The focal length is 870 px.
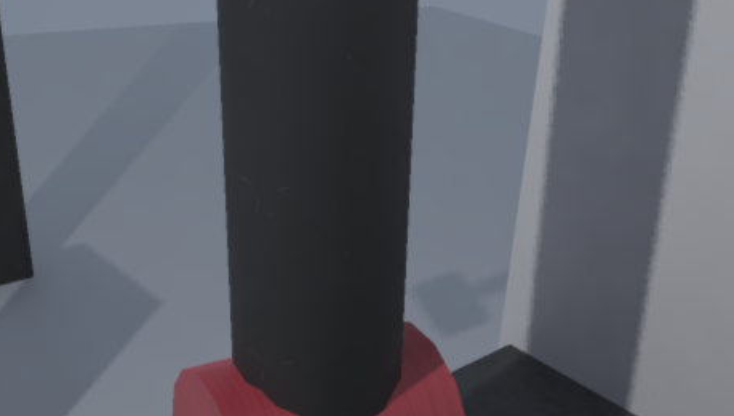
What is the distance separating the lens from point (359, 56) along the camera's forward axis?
13.85 inches

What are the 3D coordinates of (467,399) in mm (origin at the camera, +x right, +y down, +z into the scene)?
(77, 147, 656)

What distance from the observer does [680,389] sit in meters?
0.608

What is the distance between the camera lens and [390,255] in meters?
0.393

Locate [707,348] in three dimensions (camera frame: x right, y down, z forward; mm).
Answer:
(239, 98, 584)

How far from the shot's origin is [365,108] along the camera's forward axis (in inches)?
14.18

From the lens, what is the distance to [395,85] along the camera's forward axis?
0.367 m

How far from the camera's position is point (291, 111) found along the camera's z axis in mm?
357

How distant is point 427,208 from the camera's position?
9.195 ft

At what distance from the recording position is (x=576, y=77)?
626mm

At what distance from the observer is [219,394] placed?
1.329 ft

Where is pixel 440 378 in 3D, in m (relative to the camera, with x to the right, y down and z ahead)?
(0.038, 0.087, 0.441)
